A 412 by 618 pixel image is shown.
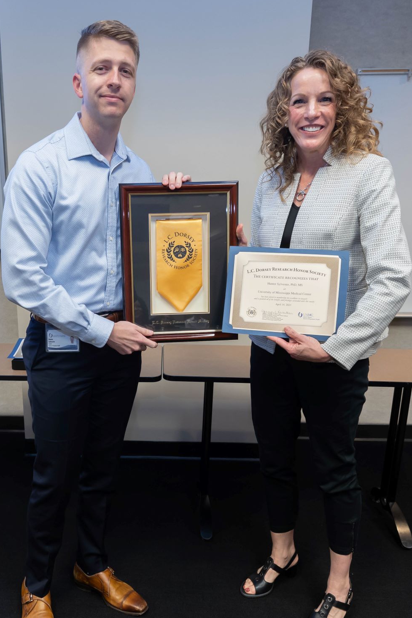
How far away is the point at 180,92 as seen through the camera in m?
2.54

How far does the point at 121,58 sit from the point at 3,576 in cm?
185

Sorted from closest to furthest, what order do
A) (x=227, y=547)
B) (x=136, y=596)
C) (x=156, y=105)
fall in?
(x=136, y=596) < (x=227, y=547) < (x=156, y=105)

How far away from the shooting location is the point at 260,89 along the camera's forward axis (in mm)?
2524

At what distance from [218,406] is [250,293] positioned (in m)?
1.53

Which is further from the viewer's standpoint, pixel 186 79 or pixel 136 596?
pixel 186 79

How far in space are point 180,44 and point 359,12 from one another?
101cm

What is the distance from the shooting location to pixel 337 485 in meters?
1.61

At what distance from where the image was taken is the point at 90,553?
1.79 meters

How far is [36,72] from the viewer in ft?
8.08

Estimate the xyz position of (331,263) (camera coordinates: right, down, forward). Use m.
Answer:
(0.35, -0.12, 1.44)

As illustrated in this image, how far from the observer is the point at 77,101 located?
2505mm

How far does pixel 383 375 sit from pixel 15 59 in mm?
2230

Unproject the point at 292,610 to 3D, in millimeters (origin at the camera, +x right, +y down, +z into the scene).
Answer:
(308, 1073, 1802)

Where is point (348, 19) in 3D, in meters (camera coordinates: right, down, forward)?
(0.74, -1.51, 2.77)

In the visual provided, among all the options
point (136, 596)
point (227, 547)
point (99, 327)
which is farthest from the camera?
point (227, 547)

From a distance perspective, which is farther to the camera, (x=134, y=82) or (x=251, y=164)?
(x=251, y=164)

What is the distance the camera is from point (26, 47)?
7.99 ft

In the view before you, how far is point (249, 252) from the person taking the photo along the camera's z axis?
1.52 m

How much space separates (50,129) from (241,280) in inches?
59.9

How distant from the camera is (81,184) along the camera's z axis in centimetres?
148

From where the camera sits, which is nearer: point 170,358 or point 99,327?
point 99,327

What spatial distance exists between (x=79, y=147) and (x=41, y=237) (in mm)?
289
